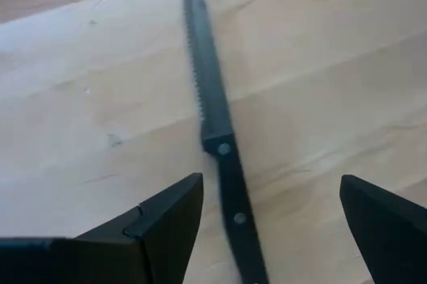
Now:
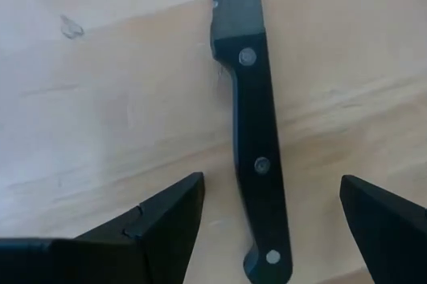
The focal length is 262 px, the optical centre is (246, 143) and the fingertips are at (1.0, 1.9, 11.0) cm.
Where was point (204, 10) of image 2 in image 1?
[196, 122]
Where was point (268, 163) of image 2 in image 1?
[245, 216]
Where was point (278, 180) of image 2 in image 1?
[253, 229]
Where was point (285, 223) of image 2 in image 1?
[261, 265]
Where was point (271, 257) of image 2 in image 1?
out of view
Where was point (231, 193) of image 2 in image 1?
[221, 241]
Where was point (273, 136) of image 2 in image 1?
[245, 199]
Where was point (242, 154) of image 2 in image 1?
[226, 212]
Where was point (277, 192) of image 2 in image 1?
[252, 239]
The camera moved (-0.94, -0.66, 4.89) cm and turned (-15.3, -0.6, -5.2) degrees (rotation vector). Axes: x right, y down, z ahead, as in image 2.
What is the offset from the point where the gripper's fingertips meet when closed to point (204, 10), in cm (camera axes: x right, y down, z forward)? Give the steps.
In image 1: (196, 122)
Lens distortion: small
Without the rotation = (196, 122) rotated by (15.3, 0.6, 5.2) degrees = (201, 44)
Parallax in y = 44 - 10 = 34 px
Pixels from centre = 44 - 143 = -99 px
Depth = (focal length * move down - pixels from centre * move ahead) / parallax = (262 * (-0.66) - (-99) * 4.89) / 34 = (-172.92 - (-484.11)) / 34 = 311.19 / 34 = 9.2 cm
Right of the camera = (x - centre x) * depth / focal length = (204 - 246) * 9.2 / 262 = -1.5 cm
Down from the camera = (y - centre y) * depth / focal length = (10 - 143) * 9.2 / 262 = -4.7 cm
From the fingertips = (right, down, depth) - fingertips = (-1.5, -4.7, 9.2) - (1.0, 1.9, 11.0) = (-2.5, -6.6, -1.8) cm
Would closing now pinch that exact spot? no
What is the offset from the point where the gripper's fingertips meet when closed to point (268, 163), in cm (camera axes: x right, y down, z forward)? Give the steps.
In image 1: (245, 216)
Lens distortion: small
Without the rotation = (245, 216) rotated by (15.3, 0.6, 5.2) degrees = (244, 144)
Parallax in x = 244 - 268 = -24 px
Pixels from centre = 244 - 246 = -2 px
Depth = (focal length * move right - pixels from centre * move ahead) / parallax = (262 * (-0.94) - (-2) * 4.89) / (-24) = (-246.28 - (-9.78)) / (-24) = -236.5 / (-24) = 9.9 cm
Right of the camera = (x - centre x) * depth / focal length = (268 - 246) * 9.9 / 262 = 0.8 cm
Down from the camera = (y - centre y) * depth / focal length = (163 - 143) * 9.9 / 262 = 0.8 cm
From the fingertips = (right, down, depth) - fingertips = (0.8, 0.8, 9.9) - (1.0, 1.9, 11.0) = (-0.2, -1.1, -1.1) cm
Would closing now pinch that exact spot? maybe
